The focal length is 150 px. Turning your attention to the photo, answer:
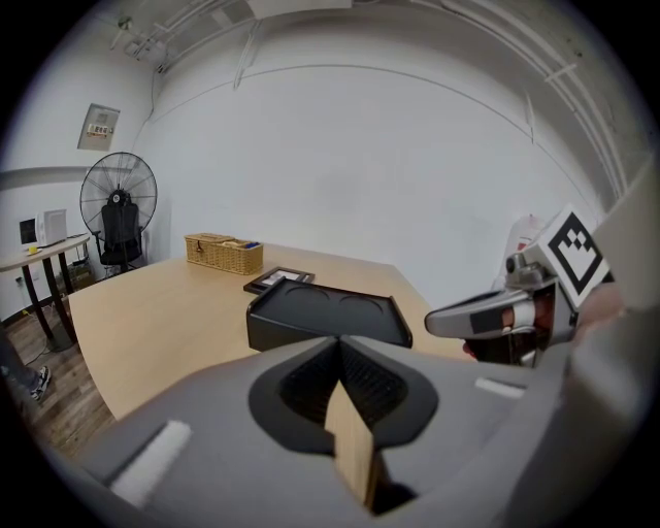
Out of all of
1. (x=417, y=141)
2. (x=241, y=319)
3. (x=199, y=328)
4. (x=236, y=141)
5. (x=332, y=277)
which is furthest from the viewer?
(x=236, y=141)

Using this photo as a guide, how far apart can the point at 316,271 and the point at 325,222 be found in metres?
0.419

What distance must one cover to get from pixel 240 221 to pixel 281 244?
0.363 m

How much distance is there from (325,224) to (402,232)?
475 millimetres

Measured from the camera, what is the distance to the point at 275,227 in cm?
98.5

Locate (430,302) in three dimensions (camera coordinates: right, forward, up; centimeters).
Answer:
(69.6, 97.0, -28.0)

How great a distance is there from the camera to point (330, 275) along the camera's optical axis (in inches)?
24.03

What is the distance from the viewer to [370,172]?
32.45 inches

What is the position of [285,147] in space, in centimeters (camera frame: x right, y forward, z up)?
(-29.9, 84.5, 74.2)

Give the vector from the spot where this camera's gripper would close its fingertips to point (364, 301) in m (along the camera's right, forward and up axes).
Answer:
(0.057, 0.189, -0.023)

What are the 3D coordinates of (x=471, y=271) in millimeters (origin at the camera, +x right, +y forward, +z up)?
(984, 873, -62)

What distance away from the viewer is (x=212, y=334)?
0.222m

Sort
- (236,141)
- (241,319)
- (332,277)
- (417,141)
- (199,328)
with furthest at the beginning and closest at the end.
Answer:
1. (236,141)
2. (417,141)
3. (332,277)
4. (241,319)
5. (199,328)

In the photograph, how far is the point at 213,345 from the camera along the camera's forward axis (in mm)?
201

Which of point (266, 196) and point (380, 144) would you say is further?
point (266, 196)

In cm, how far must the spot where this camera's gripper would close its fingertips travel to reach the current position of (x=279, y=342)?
14.3

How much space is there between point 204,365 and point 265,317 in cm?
12.2

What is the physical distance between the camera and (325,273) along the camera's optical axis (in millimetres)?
623

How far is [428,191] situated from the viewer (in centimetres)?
80.1

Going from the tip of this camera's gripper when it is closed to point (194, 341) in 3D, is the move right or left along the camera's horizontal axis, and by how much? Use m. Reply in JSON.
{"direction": "left", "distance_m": 0.237}

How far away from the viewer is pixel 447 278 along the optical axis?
0.914 m

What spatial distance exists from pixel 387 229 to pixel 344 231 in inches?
10.09

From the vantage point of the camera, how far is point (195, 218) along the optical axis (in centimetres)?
105.9

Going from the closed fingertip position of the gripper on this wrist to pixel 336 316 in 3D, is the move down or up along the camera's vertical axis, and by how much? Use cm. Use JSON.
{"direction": "down", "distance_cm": 3.2}

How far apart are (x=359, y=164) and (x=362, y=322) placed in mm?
903

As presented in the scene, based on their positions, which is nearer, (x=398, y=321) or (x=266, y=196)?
(x=398, y=321)

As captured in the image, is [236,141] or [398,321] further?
[236,141]
